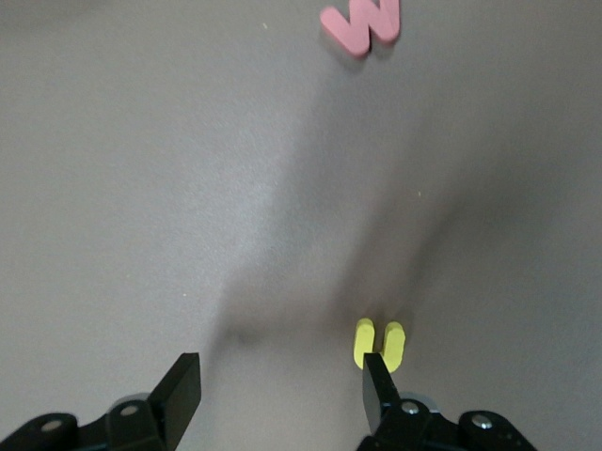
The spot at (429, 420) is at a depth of 10.5 cm.
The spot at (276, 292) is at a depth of 18.3 cm.
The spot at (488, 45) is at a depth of 16.3 cm.
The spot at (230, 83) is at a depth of 17.4 cm.
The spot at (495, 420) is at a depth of 10.0 cm.
